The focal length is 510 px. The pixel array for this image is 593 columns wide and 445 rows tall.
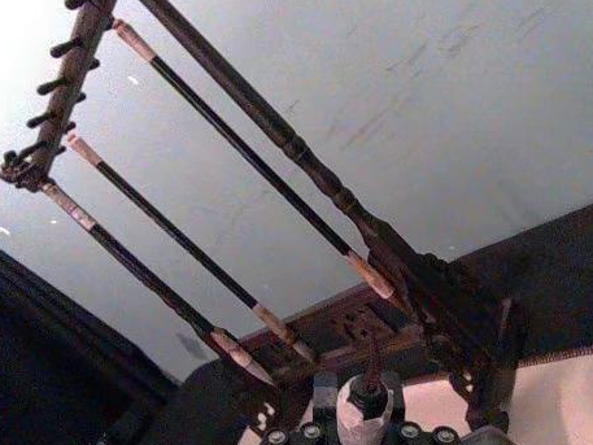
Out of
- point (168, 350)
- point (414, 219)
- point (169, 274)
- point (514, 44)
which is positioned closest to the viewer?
point (514, 44)

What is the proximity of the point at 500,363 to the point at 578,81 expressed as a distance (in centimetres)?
20.3

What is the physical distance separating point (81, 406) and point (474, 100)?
3.278 ft

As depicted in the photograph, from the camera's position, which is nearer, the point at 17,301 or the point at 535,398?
the point at 535,398

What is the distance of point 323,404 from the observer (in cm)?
14.8

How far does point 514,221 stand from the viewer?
0.446m

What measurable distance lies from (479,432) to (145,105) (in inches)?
19.14

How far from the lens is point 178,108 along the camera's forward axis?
560mm

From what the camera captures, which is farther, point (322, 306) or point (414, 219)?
point (414, 219)

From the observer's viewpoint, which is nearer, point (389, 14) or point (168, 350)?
point (389, 14)

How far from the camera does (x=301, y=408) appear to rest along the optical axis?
1.692 feet

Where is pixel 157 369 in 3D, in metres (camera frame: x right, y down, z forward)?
(-0.303, 0.322, 1.141)

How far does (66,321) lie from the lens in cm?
109.2

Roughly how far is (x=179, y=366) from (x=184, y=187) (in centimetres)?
57.3

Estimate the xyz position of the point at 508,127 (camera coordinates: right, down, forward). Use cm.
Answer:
(16.7, -7.5, 39.2)

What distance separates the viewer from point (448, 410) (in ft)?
1.138

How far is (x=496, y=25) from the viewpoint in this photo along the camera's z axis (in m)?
0.347

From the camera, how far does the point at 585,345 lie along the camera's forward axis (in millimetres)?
293

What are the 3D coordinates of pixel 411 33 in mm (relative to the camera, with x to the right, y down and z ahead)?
(87, -143, 380)

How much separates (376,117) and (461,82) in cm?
8.3

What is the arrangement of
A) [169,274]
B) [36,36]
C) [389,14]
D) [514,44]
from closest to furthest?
1. [514,44]
2. [389,14]
3. [36,36]
4. [169,274]

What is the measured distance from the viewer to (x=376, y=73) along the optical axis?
417mm
